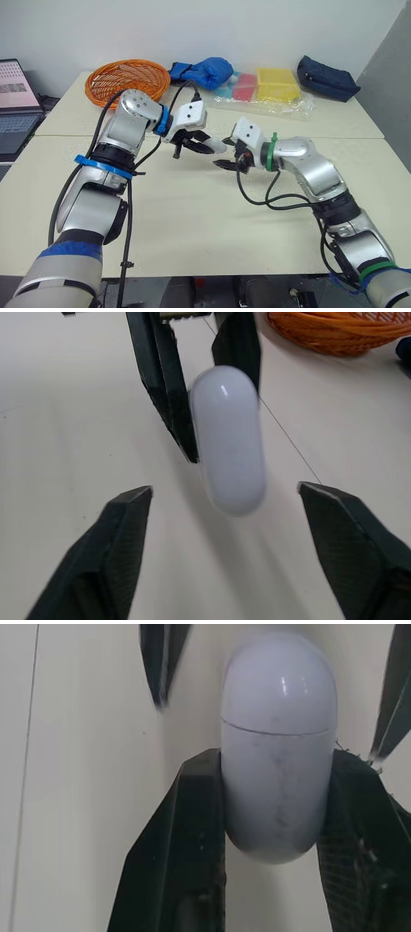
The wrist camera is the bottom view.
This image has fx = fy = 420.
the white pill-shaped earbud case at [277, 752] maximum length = 4.2 cm
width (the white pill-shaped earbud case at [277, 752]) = 2.0 cm
